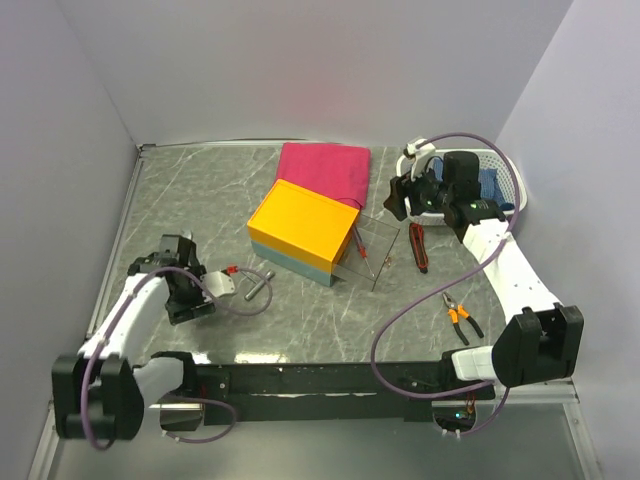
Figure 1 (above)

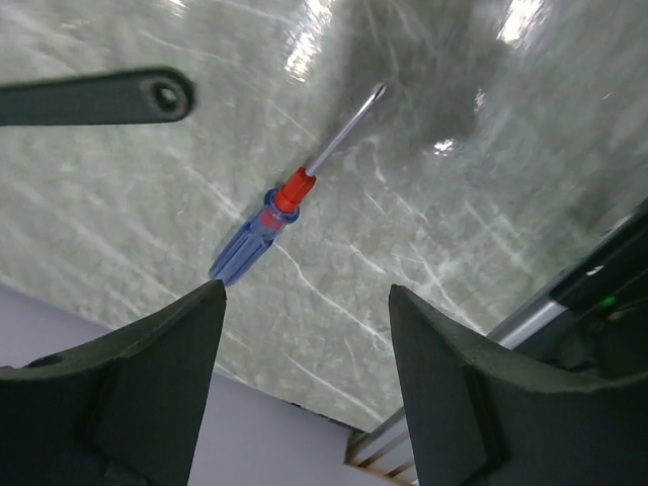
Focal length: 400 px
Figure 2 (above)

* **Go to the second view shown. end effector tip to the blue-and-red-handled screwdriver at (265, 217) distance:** 8cm.
